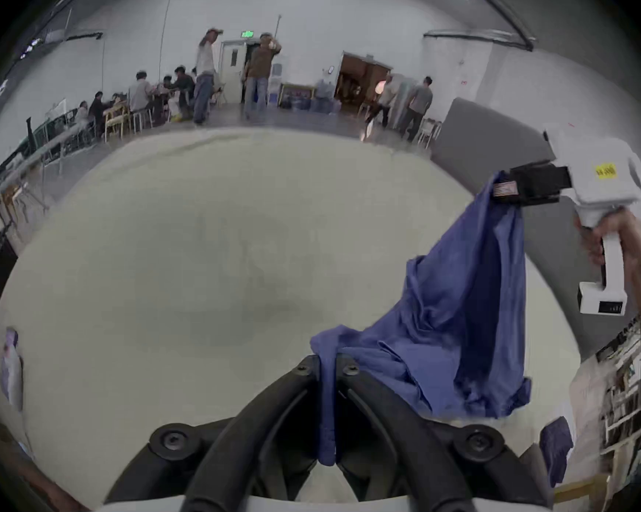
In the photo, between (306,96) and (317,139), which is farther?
(306,96)

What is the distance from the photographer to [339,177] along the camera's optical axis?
24.92 inches

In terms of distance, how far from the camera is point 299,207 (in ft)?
1.564

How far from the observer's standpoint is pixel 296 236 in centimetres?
40.6

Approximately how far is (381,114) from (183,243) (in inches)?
287.34

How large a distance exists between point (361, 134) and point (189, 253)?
14.531 feet

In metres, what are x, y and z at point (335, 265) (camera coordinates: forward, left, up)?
(0.372, -0.026, -0.017)

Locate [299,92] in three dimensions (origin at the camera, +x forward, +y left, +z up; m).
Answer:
(4.688, 0.611, 4.566)

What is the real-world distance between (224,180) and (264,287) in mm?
372

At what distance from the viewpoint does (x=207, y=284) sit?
295mm

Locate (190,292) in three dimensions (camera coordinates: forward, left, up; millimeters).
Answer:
(279, 199, -54)

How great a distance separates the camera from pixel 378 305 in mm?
327

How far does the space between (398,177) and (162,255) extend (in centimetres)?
81.0

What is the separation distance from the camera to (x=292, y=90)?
464.2 centimetres

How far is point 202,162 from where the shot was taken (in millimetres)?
584

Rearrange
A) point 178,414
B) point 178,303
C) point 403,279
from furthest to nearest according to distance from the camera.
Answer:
point 403,279, point 178,303, point 178,414

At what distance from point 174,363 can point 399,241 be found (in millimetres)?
482

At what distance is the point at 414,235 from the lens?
0.490m

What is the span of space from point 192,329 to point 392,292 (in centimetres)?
32.5

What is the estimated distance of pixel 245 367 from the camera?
22.6 cm

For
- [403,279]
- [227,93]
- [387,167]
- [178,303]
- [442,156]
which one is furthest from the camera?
[227,93]

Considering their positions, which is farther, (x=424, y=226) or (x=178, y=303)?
(x=424, y=226)

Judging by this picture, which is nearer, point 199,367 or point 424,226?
point 199,367
